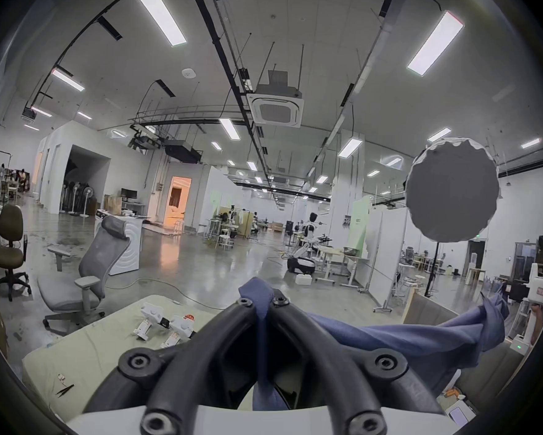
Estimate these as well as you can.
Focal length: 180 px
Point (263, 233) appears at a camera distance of 7.74 m.
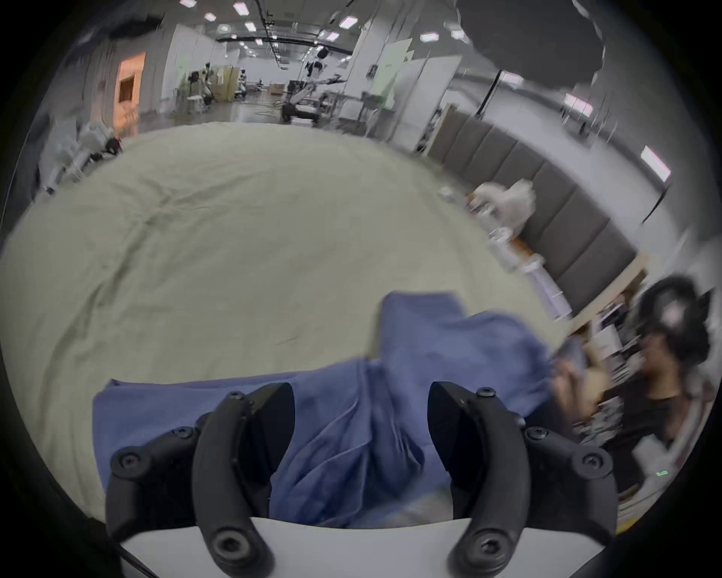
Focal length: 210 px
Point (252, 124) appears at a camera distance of 0.60 m.
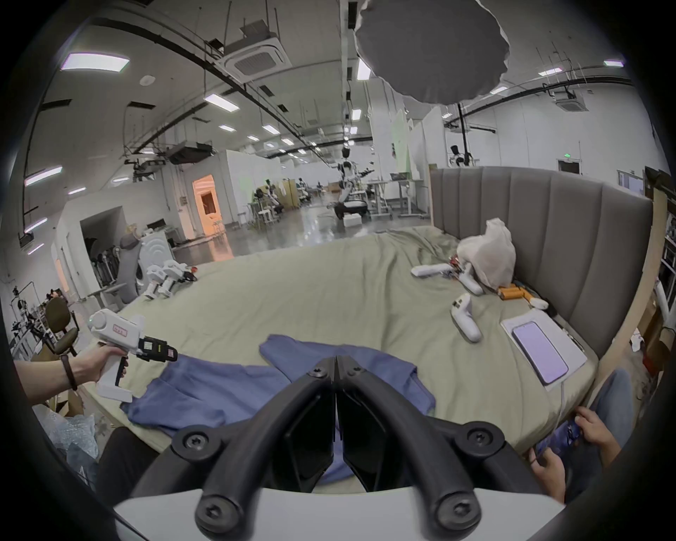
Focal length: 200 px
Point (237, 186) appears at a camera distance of 6.21 m.
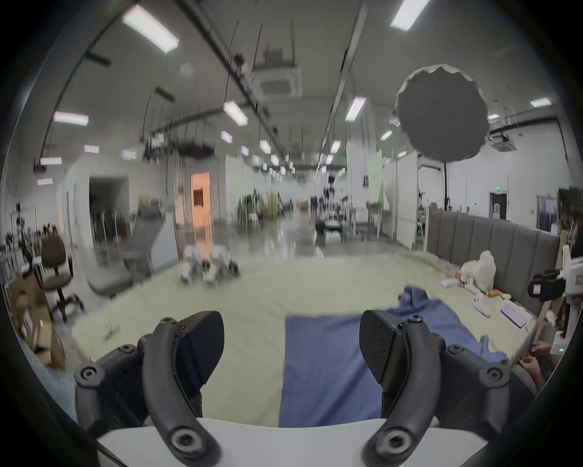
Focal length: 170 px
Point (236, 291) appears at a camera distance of 0.77 m.
